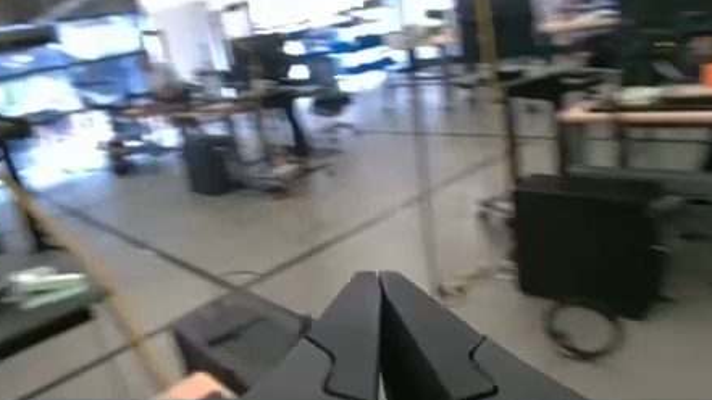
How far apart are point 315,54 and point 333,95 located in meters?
0.496

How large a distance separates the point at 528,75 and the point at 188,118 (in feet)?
12.035

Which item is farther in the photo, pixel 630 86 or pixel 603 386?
pixel 630 86

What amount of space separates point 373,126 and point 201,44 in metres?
2.123

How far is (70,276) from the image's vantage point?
1119mm

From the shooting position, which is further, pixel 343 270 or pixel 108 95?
pixel 108 95

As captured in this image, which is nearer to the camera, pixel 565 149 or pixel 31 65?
pixel 565 149

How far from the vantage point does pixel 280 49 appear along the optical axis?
5200 mm

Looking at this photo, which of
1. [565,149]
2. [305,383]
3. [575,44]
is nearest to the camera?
[305,383]

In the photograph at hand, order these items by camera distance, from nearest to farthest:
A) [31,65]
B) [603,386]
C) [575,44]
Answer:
[603,386] → [575,44] → [31,65]

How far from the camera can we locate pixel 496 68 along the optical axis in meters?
3.147

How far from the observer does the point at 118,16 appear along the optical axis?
5.336m

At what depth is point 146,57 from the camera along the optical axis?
5518mm

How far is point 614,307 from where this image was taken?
8.069ft

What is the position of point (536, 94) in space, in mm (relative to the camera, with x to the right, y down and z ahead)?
(991, -581, 2930)

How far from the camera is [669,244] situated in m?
2.485

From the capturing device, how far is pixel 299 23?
5.557m

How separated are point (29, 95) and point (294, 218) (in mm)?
3133

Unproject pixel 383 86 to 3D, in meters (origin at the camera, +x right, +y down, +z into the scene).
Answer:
(0.302, -1.279, 5.937)

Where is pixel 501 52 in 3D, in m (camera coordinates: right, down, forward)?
(0.847, -0.865, 3.112)

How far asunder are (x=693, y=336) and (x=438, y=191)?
2412 millimetres

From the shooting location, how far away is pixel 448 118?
6203 mm

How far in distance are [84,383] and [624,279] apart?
8.504ft
